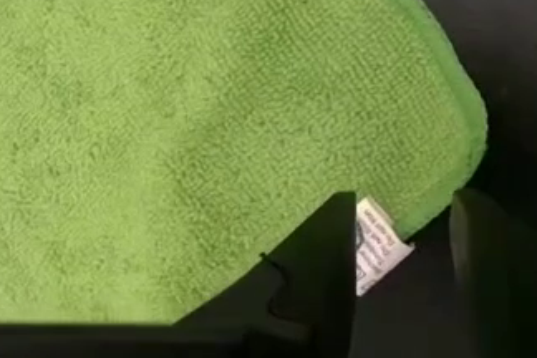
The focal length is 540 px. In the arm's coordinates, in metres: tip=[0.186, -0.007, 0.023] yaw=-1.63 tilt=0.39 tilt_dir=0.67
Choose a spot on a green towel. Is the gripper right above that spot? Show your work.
Green towel: pixel (136, 58)
Where the gripper would land: (424, 184)
Error right in the image ≈ -0.085 m
Error up in the image ≈ 0.033 m
Image right, in the arm's axes = (cos(yaw), sin(yaw)) = (cos(-1.63), sin(-1.63)) = (-0.059, -0.998)
Image up, in the arm's axes = (-sin(yaw), cos(yaw)) = (0.998, -0.059)
Move = error right × image right + error up × image up = -0.085 × (-0.059, -0.998) + 0.033 × (0.998, -0.059) = (0.038, 0.083) m
New position = tip + move = (0.186, -0.007) + (0.038, 0.083) = (0.224, 0.076) m
Length of the move = √(0.038² + 0.083²) = 0.091 m
Lined up (within 0.02 m)? 0.091 ≥ 0.02, so no
